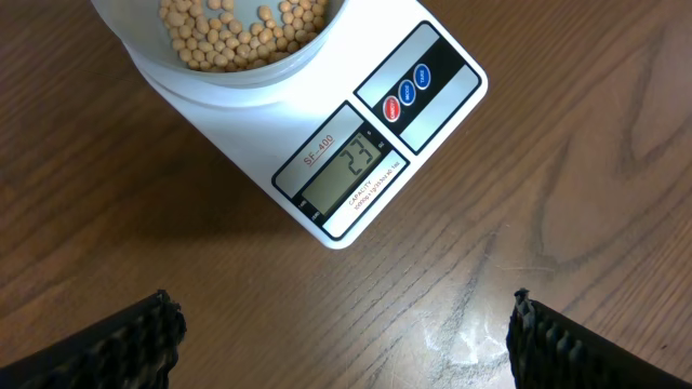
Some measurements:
**distance from fingertips to the blue TARE button @ 422,74? Use inches.**
6.8 inches

**How much left-right adjustment before the fingers are lined up with the scale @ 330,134? Use inches.**
left: 0.4 inches

**Question for the scene: gripper goes 4 inches ahead in its facing direction — is the scale still beyond it? True or false?**
true

**In the wrist-mounted camera's picture, how far above or below the tool's aim does the scale appear? Use inches.**
up: 0.5 inches

